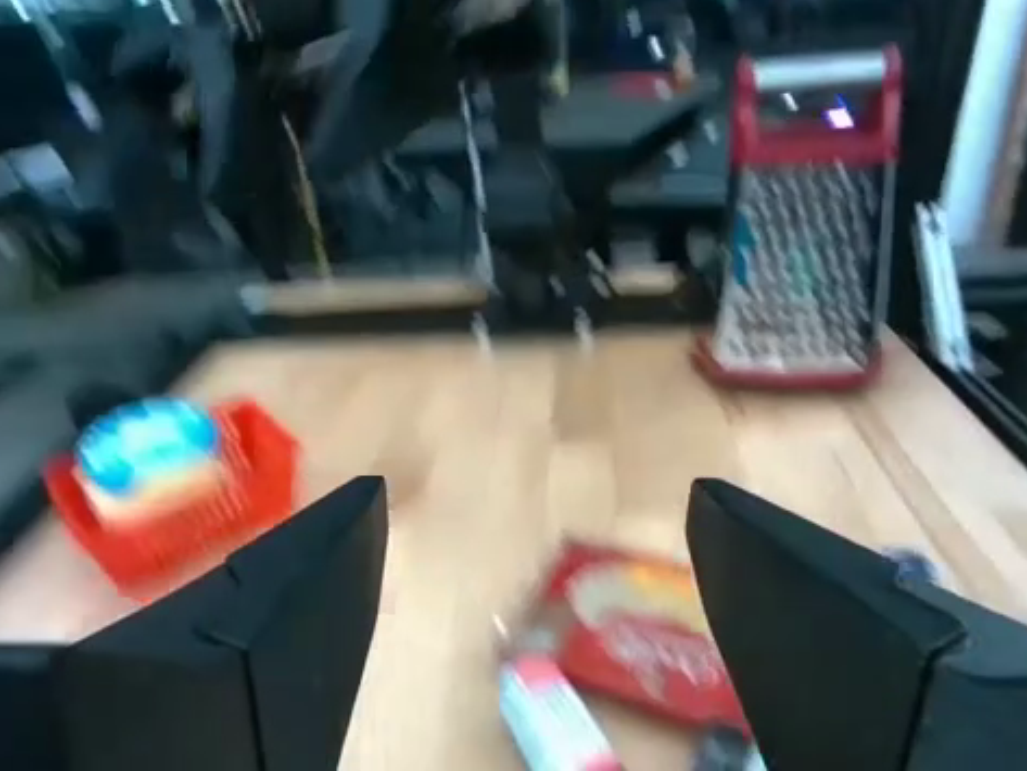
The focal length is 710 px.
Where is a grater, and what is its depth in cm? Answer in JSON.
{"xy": [804, 229], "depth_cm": 54.9}
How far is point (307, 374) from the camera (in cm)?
72.5
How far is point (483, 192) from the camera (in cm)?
68.2
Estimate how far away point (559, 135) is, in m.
1.047
